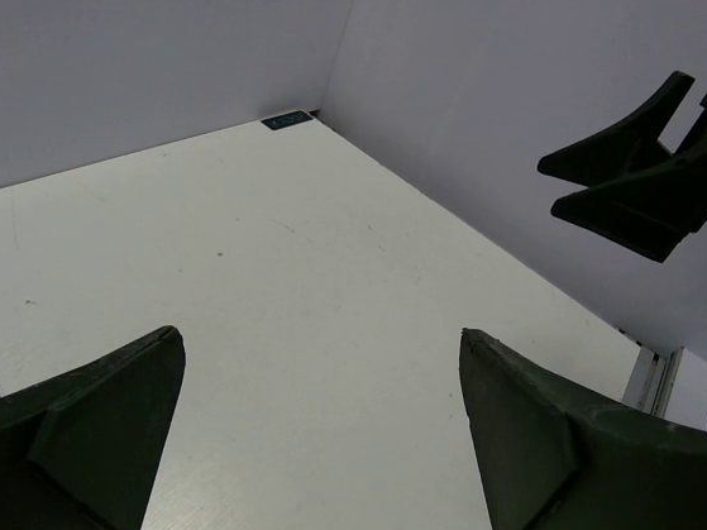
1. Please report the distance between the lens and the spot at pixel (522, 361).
Roughly 114 mm from the viewpoint.
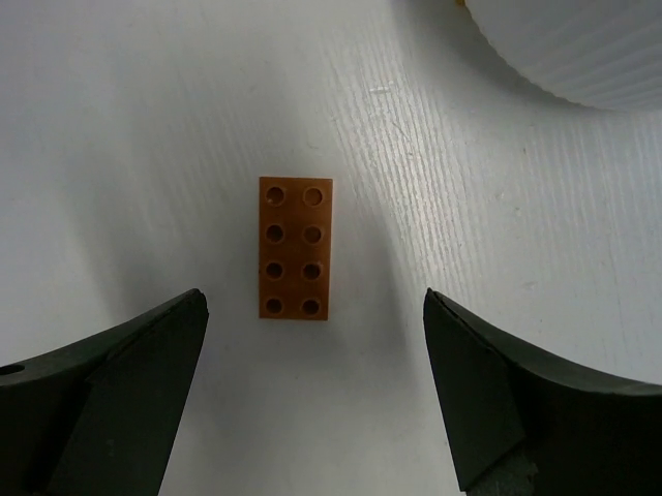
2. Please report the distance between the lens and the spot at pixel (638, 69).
Roughly 115 mm from the viewpoint.
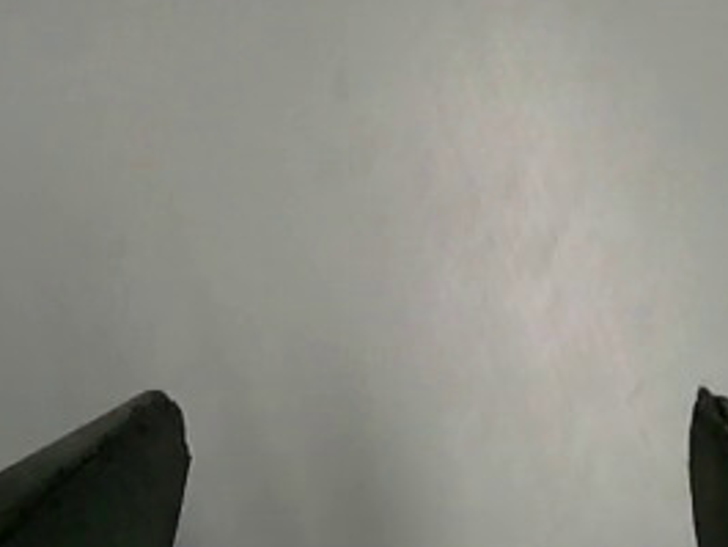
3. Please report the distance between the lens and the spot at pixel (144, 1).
Roughly 330 mm from the viewpoint.
